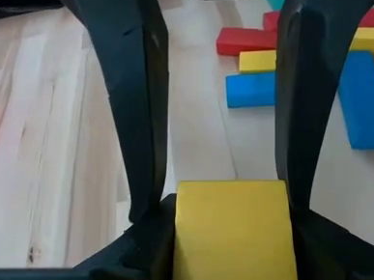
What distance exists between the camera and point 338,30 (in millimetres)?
76

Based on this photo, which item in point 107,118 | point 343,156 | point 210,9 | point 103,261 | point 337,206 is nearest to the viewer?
point 103,261

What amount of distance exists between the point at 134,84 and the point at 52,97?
256mm

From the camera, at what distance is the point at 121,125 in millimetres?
83

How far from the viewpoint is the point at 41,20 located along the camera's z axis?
0.404 m

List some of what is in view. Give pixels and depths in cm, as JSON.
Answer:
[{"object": "block", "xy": [232, 238], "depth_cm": 7.6}]

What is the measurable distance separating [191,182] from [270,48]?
0.759 ft

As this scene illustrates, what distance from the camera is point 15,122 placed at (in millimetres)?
295

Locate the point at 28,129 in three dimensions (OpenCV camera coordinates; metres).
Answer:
(-0.142, -0.009, 0.286)

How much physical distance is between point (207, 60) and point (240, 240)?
0.251 m

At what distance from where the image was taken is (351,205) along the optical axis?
7.67 inches

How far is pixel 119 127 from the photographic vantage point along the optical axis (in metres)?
0.083

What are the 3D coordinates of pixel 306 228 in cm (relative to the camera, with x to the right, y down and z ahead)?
(3.0, 2.2, 7.6)

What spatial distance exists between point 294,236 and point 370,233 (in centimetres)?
13.6

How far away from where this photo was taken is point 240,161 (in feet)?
0.753

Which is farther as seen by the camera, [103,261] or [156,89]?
[156,89]

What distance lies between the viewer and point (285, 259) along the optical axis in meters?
0.073

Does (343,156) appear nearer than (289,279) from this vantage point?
No
